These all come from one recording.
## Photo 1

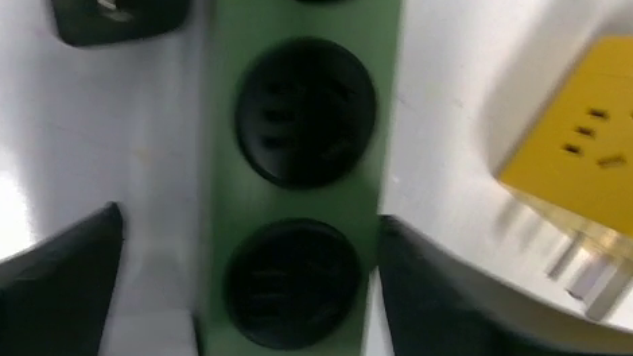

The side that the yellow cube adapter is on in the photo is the right.
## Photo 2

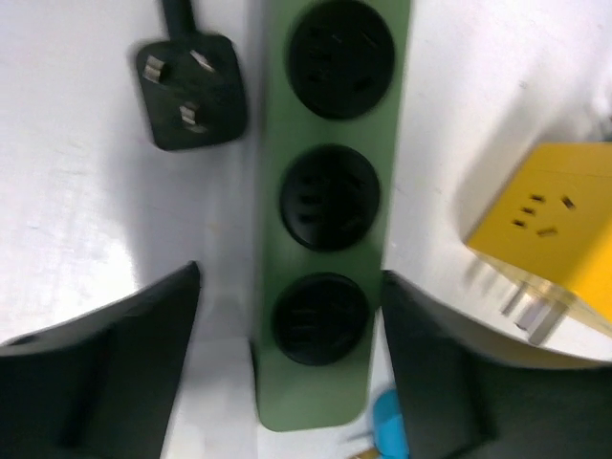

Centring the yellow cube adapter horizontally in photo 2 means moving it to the left.
